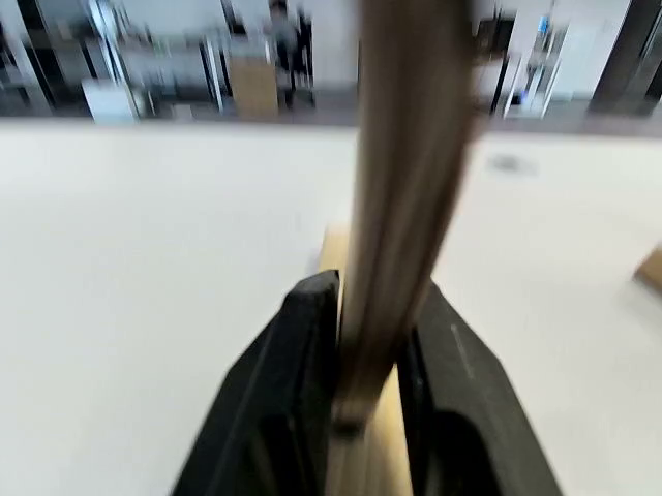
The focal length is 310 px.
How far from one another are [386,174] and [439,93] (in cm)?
1.2

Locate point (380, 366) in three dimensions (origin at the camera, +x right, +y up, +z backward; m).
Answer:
(0.007, -0.022, -0.068)

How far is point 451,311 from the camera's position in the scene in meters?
0.066

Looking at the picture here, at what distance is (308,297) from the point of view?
7.1cm

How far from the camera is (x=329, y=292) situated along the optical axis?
2.95 inches

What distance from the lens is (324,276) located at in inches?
3.17

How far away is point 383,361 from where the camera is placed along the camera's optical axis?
0.220 ft

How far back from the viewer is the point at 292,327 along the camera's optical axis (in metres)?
0.063

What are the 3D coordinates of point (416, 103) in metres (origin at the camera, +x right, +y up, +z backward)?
(0.009, 0.021, -0.041)

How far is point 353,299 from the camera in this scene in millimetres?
60

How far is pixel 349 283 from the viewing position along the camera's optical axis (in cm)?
6.0

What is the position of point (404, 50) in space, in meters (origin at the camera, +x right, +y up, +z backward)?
(0.007, 0.026, -0.038)

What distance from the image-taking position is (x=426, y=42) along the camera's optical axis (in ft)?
0.122

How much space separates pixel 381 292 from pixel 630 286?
247 mm
